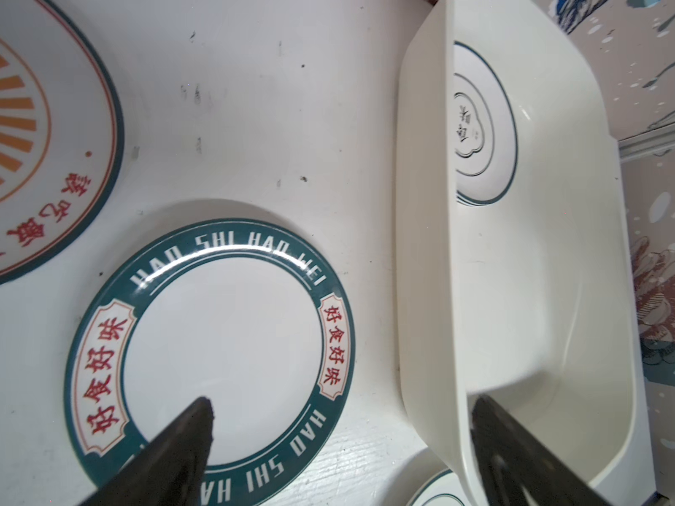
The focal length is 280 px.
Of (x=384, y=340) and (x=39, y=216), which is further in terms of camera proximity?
(x=384, y=340)

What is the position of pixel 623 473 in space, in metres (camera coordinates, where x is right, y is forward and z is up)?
(0.505, 0.503, -0.364)

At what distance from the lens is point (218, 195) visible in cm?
21.6

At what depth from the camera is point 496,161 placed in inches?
14.17

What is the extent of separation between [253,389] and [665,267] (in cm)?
88.9

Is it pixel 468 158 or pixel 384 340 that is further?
pixel 468 158

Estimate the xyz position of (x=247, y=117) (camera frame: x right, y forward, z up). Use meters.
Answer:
(-0.073, 0.232, 0.103)

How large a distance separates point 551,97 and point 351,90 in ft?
1.063

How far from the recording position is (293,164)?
0.813ft

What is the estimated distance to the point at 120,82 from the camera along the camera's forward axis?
0.192 m

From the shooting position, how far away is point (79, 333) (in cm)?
15.7

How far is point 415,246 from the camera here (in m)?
0.247

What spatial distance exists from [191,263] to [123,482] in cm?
14.7

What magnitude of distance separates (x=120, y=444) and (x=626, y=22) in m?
0.725

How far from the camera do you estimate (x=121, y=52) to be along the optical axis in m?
0.194

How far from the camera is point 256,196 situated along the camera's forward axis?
0.230m

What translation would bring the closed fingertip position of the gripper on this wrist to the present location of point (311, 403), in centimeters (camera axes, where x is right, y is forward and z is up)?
(-2.1, 13.2, -6.2)

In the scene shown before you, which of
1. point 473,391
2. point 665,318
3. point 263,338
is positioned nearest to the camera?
point 263,338

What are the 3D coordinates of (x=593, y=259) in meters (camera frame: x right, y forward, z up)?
(0.348, 0.382, -0.008)

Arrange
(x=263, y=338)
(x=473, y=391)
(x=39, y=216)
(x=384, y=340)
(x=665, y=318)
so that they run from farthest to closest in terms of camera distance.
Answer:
1. (x=665, y=318)
2. (x=473, y=391)
3. (x=384, y=340)
4. (x=263, y=338)
5. (x=39, y=216)

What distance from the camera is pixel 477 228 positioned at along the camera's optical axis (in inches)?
14.13

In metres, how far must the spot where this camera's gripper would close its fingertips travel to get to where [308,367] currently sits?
0.145

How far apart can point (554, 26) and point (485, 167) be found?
0.560ft

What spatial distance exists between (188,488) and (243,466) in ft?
0.454

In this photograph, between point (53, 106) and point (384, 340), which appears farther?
point (384, 340)

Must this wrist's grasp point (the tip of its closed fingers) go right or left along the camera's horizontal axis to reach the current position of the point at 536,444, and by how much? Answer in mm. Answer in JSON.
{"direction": "right", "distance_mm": 50}

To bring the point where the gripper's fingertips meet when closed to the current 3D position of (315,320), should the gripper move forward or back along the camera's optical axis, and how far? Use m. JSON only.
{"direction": "forward", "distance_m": 0.142}
